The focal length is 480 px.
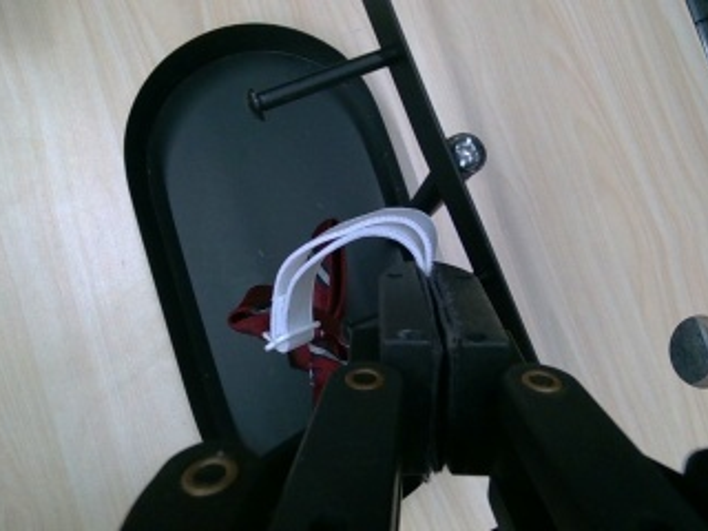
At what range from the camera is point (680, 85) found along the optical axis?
13.26 inches

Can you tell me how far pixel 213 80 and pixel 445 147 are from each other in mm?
245

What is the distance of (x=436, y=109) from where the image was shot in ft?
1.07

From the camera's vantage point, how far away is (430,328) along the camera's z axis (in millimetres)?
80

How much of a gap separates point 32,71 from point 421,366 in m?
0.35

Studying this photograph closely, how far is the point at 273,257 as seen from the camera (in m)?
0.31

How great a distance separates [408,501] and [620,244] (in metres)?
0.22

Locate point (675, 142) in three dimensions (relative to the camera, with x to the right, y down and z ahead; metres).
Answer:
(0.231, -0.088, 0.333)

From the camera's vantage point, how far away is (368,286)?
0.31m

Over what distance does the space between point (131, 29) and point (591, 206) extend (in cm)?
33.2

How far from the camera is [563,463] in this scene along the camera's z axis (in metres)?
0.05

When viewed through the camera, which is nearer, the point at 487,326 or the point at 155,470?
the point at 487,326

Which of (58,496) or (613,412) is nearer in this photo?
(58,496)

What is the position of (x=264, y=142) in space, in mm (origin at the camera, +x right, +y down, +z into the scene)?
(-58, -80, 315)

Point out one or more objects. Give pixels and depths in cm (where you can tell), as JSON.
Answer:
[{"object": "cloth", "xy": [324, 344]}, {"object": "tray", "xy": [184, 222], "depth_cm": 30.8}]

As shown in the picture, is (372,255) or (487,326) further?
(372,255)

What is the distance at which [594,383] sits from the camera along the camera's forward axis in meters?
0.32

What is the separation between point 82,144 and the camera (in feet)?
1.03
